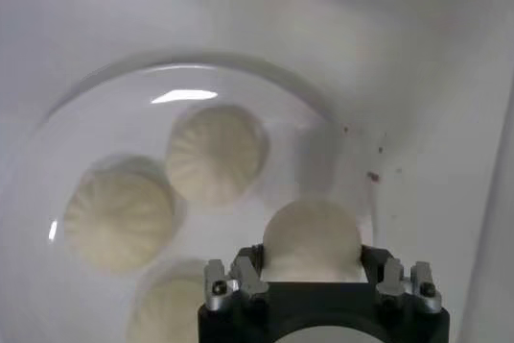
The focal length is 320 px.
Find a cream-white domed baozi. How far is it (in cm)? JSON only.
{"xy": [118, 213], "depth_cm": 23.0}
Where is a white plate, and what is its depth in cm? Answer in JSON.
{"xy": [60, 304], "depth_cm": 26.2}
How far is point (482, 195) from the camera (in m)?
0.361
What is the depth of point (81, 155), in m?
0.257
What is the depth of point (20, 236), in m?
0.247
